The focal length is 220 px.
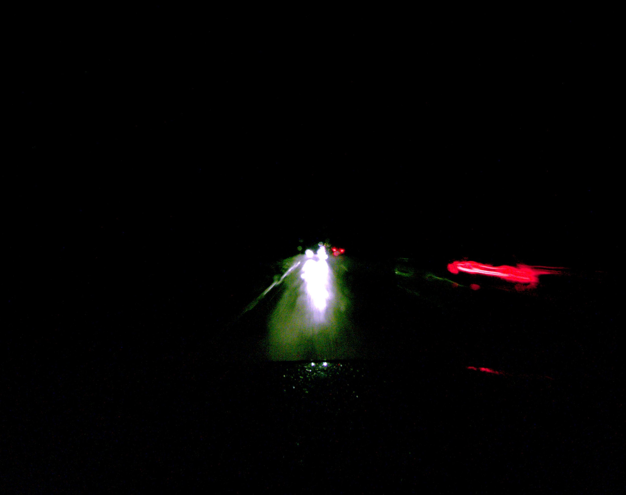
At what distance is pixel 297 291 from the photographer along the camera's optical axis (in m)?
8.39

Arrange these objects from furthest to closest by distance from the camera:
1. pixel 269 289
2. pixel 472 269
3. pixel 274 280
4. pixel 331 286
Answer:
pixel 274 280
pixel 331 286
pixel 269 289
pixel 472 269

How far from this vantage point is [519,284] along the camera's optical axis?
3294mm

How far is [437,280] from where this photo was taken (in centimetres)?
533

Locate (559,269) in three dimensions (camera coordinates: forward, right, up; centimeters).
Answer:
(288, 322, -25)

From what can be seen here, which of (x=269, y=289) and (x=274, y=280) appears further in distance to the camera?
(x=274, y=280)

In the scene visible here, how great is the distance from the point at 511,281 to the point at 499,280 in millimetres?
229

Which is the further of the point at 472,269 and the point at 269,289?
the point at 269,289

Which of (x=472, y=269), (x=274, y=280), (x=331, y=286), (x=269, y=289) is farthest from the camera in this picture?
(x=274, y=280)

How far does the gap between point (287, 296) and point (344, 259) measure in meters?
19.5

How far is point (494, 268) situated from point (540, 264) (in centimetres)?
82

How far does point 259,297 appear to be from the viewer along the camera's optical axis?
6831 mm

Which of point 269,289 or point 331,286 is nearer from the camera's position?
point 269,289

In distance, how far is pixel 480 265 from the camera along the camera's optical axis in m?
4.10

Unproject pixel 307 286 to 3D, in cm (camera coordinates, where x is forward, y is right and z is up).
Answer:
(948, -29, -155)

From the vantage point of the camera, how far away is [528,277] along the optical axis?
324 cm

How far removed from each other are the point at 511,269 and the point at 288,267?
13.3m

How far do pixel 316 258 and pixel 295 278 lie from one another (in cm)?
1660

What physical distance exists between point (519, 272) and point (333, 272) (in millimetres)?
10779

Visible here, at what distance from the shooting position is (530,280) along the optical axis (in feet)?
10.5

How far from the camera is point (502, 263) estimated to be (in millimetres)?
3805

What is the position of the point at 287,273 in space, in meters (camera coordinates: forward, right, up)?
(13.33, -1.64, -1.42)

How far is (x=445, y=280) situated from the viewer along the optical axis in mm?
5099
